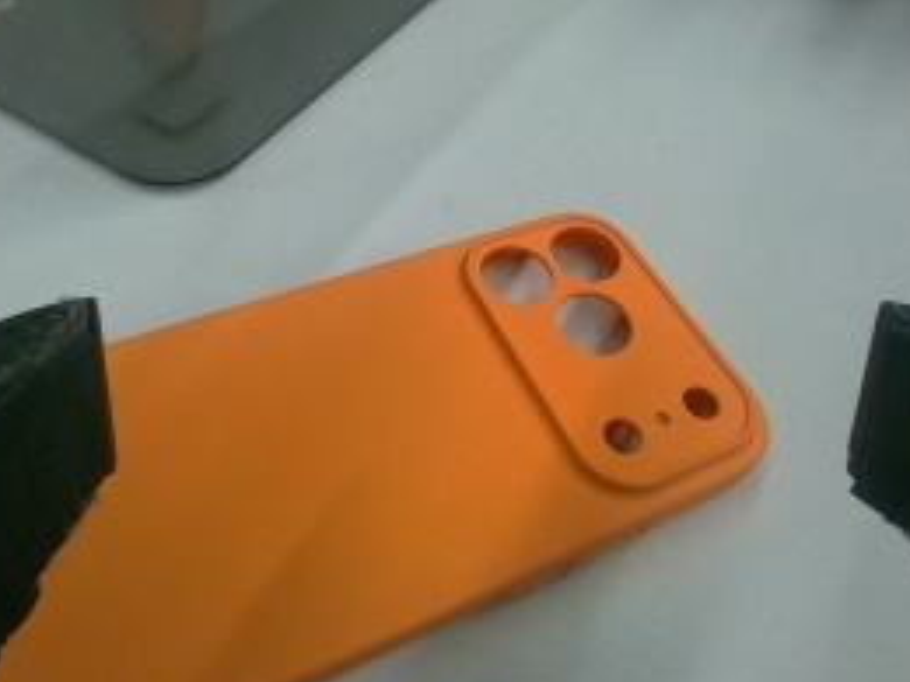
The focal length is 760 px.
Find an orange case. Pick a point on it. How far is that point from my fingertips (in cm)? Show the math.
Where the fingertips would meet: at (478, 327), depth ≈ 11.4 cm
Orange case: at (404, 431), depth ≈ 14.9 cm
Forward = object depth − fingertip depth = 14.9 − 11.4 = 3.5 cm
Right of the fingertips ≈ -1.1 cm
Down from the fingertips ≈ 2.3 cm
Total distance = √(forward² + right² + down²) = √(3.5² + (-1.1)² + 2.3²) = 4.3 cm
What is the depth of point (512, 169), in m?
0.216
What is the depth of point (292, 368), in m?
0.155
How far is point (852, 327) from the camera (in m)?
0.193
